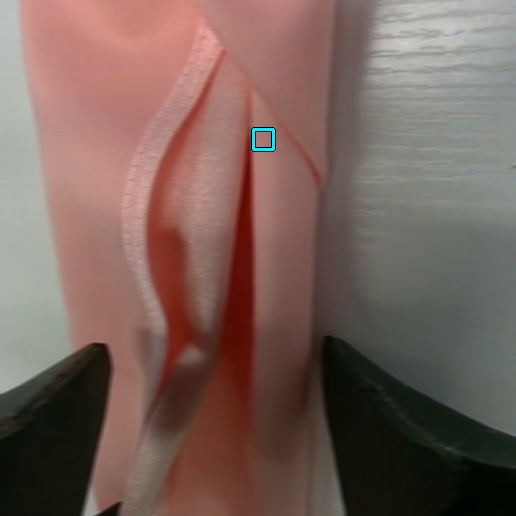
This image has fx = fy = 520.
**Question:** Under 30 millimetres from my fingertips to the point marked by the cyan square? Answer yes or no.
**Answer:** No

